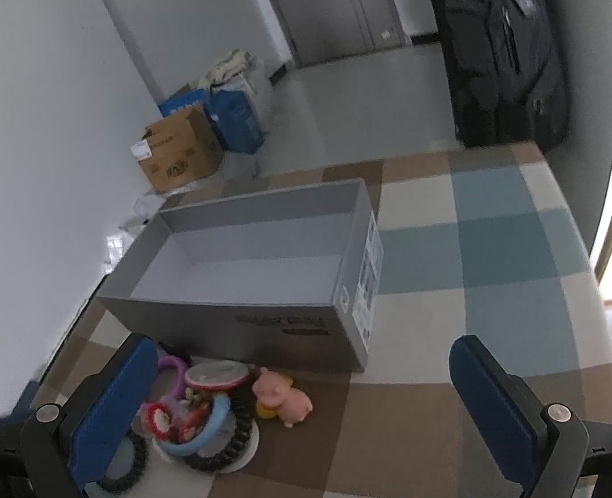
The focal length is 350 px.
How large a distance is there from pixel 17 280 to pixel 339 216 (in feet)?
3.340

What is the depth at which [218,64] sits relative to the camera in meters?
1.353

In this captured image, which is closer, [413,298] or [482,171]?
[413,298]

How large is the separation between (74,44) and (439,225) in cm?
129.6

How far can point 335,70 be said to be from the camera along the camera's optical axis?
2.076m

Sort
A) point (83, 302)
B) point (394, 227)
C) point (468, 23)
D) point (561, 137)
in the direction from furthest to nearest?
point (83, 302)
point (561, 137)
point (468, 23)
point (394, 227)

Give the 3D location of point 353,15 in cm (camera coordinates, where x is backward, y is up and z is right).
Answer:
(-200.4, 159.3, 33.2)

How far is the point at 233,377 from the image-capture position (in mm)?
191

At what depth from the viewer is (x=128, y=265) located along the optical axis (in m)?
0.249

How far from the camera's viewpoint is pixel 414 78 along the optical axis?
1.598 meters

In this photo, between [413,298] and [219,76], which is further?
[219,76]

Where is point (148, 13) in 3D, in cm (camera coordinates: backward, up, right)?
(-118.8, 104.0, -70.7)

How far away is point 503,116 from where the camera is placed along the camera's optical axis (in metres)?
0.384

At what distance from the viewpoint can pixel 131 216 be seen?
1.175m

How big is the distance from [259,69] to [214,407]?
1614 mm

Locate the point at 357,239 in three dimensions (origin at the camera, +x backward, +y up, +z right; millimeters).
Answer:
(-187, 5, 28)

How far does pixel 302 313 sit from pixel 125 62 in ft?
4.565

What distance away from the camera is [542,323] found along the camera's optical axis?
0.159 m

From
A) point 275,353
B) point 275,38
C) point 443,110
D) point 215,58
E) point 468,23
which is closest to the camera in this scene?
point 275,353

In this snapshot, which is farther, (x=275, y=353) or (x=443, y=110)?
(x=443, y=110)

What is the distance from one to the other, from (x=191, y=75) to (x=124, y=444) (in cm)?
168.8

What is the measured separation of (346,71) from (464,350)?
2.212 meters

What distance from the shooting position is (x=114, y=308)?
223mm
